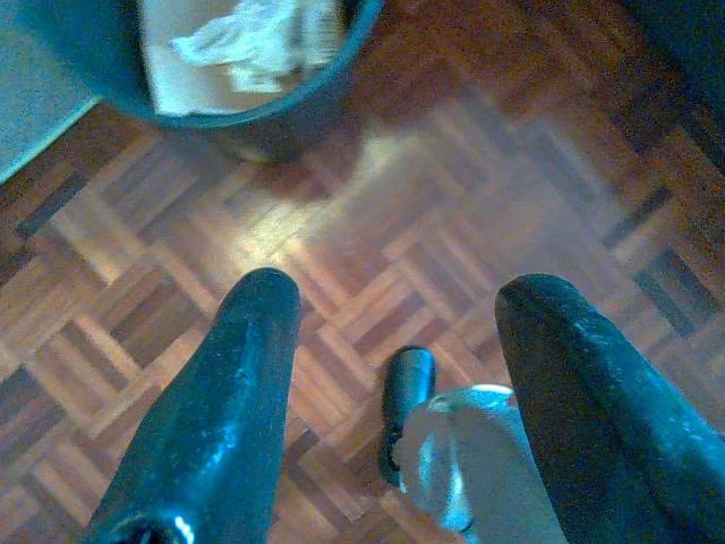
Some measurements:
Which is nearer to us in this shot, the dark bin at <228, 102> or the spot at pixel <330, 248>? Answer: dark bin at <228, 102>
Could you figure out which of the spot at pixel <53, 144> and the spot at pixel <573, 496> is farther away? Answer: spot at pixel <53, 144>
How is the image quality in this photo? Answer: Grainy and somewhat blurry
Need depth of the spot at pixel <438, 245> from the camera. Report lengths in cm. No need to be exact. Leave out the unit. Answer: 66
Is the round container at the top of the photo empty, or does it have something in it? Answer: It has some crumpled white material in it.
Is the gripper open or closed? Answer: Open
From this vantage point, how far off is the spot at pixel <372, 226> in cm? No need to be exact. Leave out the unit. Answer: 66
